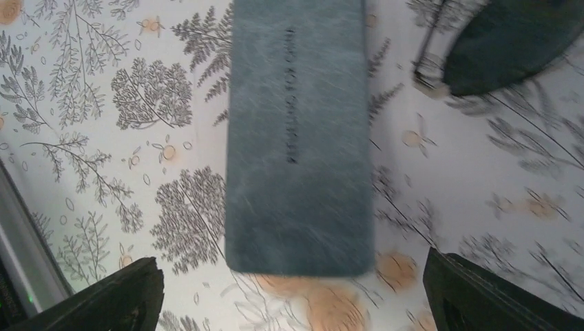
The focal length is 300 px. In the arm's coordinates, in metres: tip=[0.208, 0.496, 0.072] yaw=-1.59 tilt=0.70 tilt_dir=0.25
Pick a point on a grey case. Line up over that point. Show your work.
Grey case: at (299, 217)
Spot straight below the gripper: (314, 265)
Gap right in the picture ~ -0.005 m
Gap up in the picture ~ 0.020 m
Picture right, in the arm's axes = (cos(yaw), sin(yaw)) = (cos(-1.59), sin(-1.59)) = (-0.019, -1.000)
Picture up, in the arm's axes = (-sin(yaw), cos(yaw)) = (1.000, -0.019)
Move = gap right * picture right + gap up * picture up = -0.005 * (-0.019, -1.000) + 0.020 * (1.000, -0.019) = (0.020, 0.005) m
Target = tip + move = (0.208, 0.496) + (0.020, 0.005) = (0.228, 0.501) m
Distance to move = sqrt(0.020**2 + 0.005**2) = 0.021 m
Already lined up (within 0.02 m)? 0.021 >= 0.02, so no
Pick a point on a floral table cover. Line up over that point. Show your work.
Floral table cover: at (114, 65)
Spot straight below the gripper: (314, 265)
Gap right in the picture ~ -0.149 m
Gap up in the picture ~ 0.132 m
Picture right, in the arm's axes = (cos(yaw), sin(yaw)) = (cos(-1.59), sin(-1.59)) = (-0.019, -1.000)
Picture up, in the arm's axes = (-sin(yaw), cos(yaw)) = (1.000, -0.019)
Move = gap right * picture right + gap up * picture up = -0.149 * (-0.019, -1.000) + 0.132 * (1.000, -0.019) = (0.135, 0.146) m
Target = tip + move = (0.208, 0.496) + (0.135, 0.146) = (0.343, 0.642) m
Distance to move = sqrt(0.135**2 + 0.146**2) = 0.199 m
Already lined up (within 0.02 m)? 0.199 >= 0.02, so no
